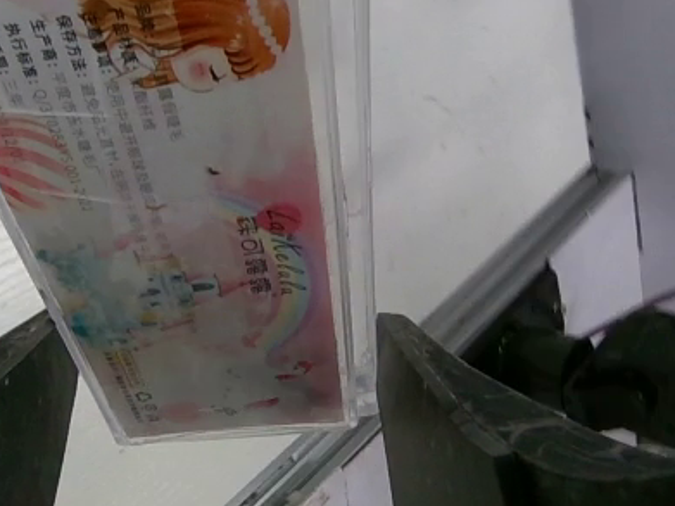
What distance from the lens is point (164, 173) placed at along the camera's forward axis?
0.098 metres

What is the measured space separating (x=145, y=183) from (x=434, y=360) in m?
0.054

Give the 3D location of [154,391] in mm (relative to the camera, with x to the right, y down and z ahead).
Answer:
(-36, 27, 130)

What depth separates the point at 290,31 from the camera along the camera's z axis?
0.280 feet

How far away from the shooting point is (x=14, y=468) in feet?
0.331

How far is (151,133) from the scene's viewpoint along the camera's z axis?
0.093m

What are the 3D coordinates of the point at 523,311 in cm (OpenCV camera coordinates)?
(15.4, 4.9, 59.2)

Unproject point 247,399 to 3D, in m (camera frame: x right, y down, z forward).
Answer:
(-0.018, 0.030, 0.136)

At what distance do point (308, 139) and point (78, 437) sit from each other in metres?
0.249

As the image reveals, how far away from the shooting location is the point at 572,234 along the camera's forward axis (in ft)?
2.177

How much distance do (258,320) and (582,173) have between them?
2.033ft

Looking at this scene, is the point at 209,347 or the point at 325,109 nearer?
the point at 325,109

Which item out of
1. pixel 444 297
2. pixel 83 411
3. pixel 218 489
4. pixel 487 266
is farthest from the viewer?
pixel 487 266

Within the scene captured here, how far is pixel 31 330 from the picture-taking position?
12.1 cm

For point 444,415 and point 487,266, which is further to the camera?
point 487,266

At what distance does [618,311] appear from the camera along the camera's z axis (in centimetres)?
76.6

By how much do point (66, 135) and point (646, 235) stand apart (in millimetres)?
766

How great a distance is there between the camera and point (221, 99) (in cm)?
9.1

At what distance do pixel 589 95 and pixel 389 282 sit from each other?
0.389 metres

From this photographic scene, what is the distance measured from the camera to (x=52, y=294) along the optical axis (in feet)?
0.363

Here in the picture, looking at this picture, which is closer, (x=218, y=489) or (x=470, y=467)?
(x=470, y=467)

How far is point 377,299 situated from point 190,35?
375mm

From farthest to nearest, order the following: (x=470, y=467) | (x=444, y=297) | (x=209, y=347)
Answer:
(x=444, y=297)
(x=209, y=347)
(x=470, y=467)
